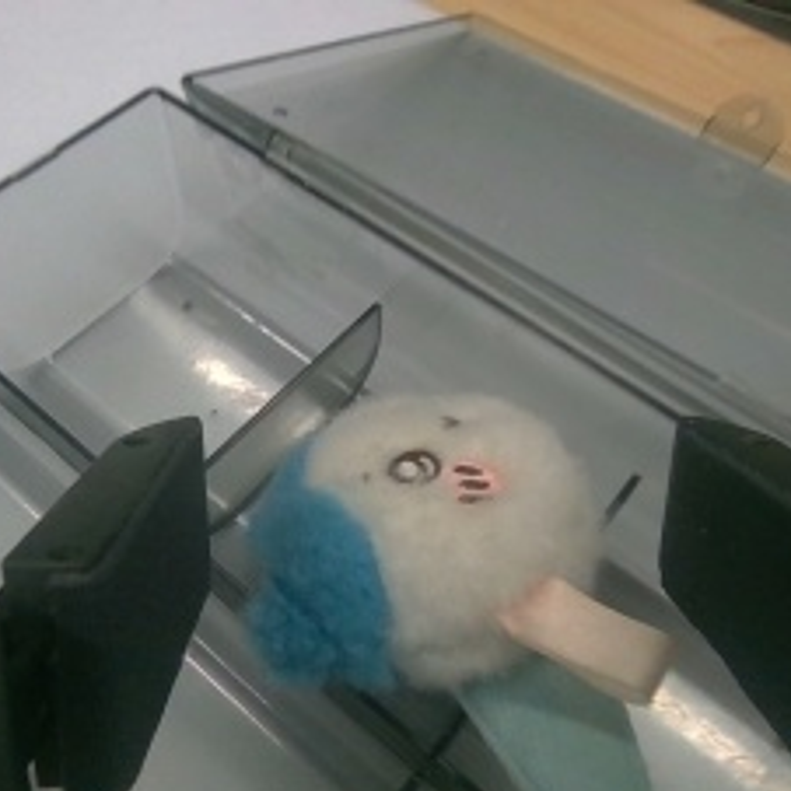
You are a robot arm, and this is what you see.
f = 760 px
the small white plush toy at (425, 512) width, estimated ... 0.050 m
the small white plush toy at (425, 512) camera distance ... 0.105 m
